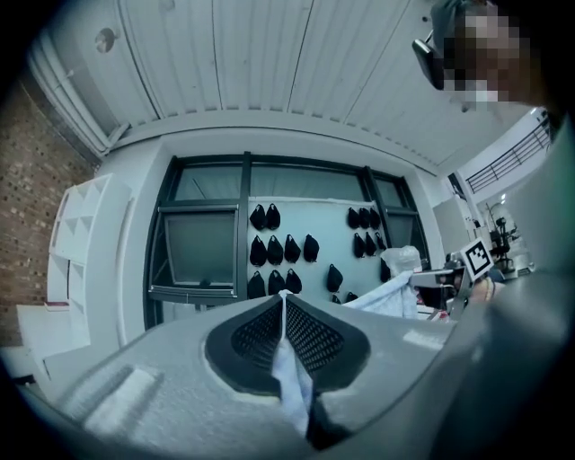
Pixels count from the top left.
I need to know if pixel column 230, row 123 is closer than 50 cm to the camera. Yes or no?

No

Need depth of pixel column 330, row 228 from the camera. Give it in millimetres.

1427

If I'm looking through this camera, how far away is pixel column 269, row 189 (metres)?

1.560

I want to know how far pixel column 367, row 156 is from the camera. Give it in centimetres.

158.7

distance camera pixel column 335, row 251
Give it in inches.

53.4

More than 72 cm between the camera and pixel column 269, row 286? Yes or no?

Yes

